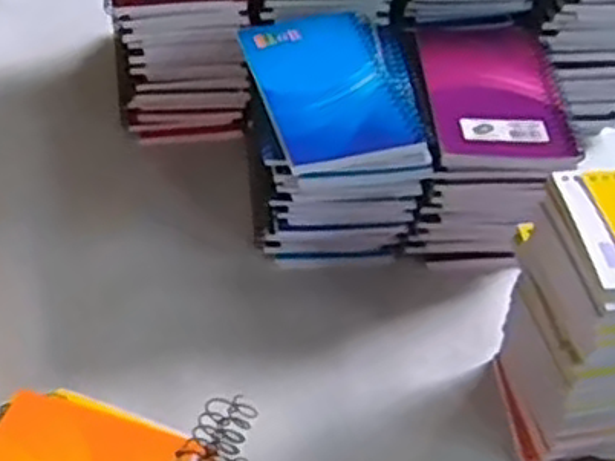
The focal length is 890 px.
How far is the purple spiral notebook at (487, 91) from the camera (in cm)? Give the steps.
Edge pixels: (413, 34), (577, 162)
Actual size ≈ 13.1 cm
Apparent size = √((577 − 413)² + (162 − 34)²) = 208 px
Depth = focal length × actual size / apparent size = 890 × 13.1 / 208 = 56.1 cm
